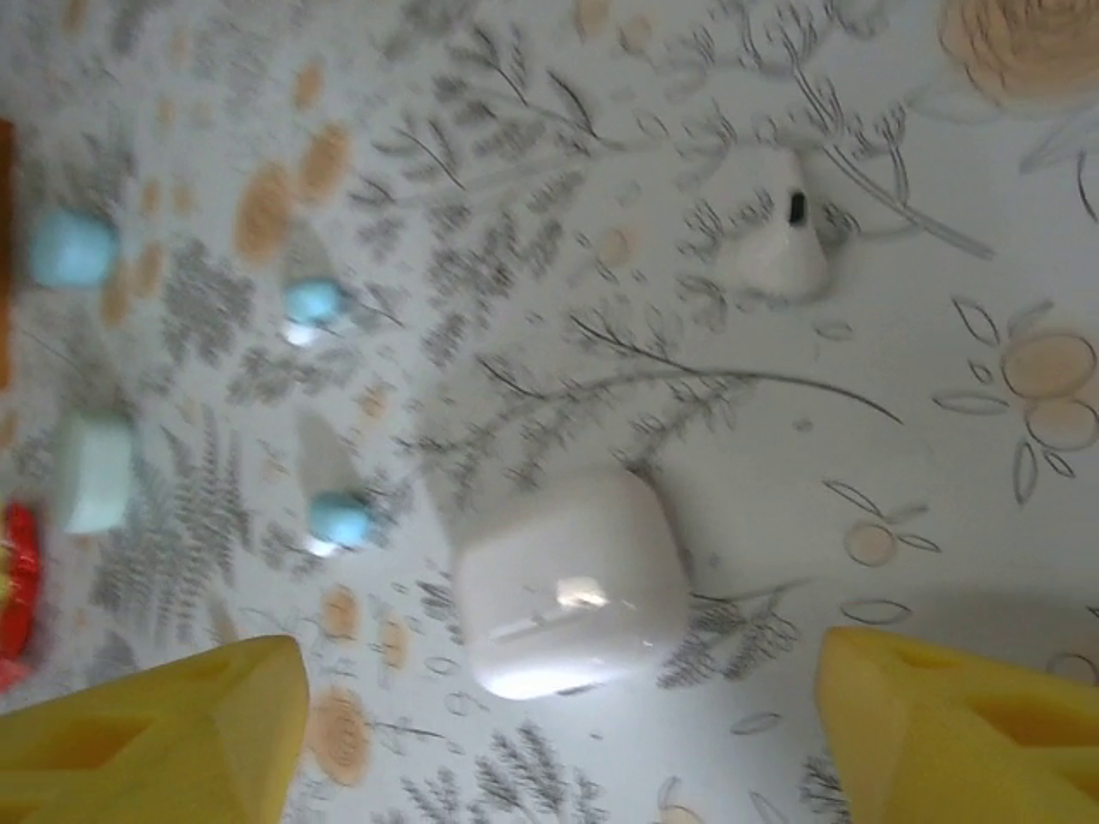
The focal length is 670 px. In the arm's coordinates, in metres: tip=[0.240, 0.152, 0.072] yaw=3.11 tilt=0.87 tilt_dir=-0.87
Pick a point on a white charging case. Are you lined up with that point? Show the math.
White charging case: at (567, 586)
Where the gripper would land if lowered straight down: (737, 617)
Gap right in the image ≈ -0.028 m
Gap up in the image ≈ 0.007 m
Image right, in the arm's axes = (cos(yaw), sin(yaw)) = (cos(3.11), sin(3.11)) = (-1.000, 0.032)
Image up, in the arm's axes = (-sin(yaw), cos(yaw)) = (-0.032, -1.000)
Move = gap right · image right + gap up · image up = -0.028 · (-1.000, 0.032) + 0.007 · (-0.032, -1.000) = (0.028, -0.008) m
Target = tip + move = (0.240, 0.152) + (0.028, -0.008) = (0.268, 0.144) m
Length of the move = √(0.028² + (-0.008)²) = 0.029 m
Lined up (within 0.02 m)? 0.029 ≥ 0.02, so no
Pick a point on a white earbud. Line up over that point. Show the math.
White earbud: at (775, 241)
Where the gripper would land if lowered straight down: (737, 617)
Gap right in the image ≈ 0.019 m
Gap up in the image ≈ 0.073 m
Image right, in the arm's axes = (cos(yaw), sin(yaw)) = (cos(3.11), sin(3.11)) = (-1.000, 0.032)
Image up, in the arm's axes = (-sin(yaw), cos(yaw)) = (-0.032, -1.000)
Move = gap right · image right + gap up · image up = 0.019 · (-1.000, 0.032) + 0.073 · (-0.032, -1.000) = (-0.021, -0.072) m
Target = tip + move = (0.240, 0.152) + (-0.021, -0.072) = (0.219, 0.080) m
Length of the move = √((-0.021)² + (-0.072)²) = 0.075 m
Lined up to begin with (within 0.02 m)? 0.075 ≥ 0.02, so no
